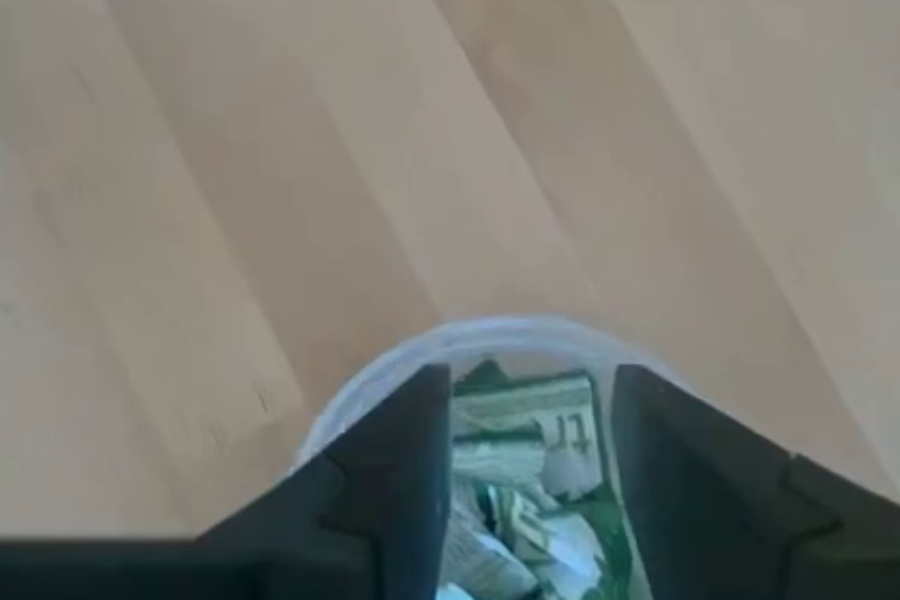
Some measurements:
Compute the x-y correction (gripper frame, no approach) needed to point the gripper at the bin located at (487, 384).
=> 0.2in to the left, 1.2in down
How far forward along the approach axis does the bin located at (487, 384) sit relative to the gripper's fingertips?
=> approx. 2.5in
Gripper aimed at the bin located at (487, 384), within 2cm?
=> no
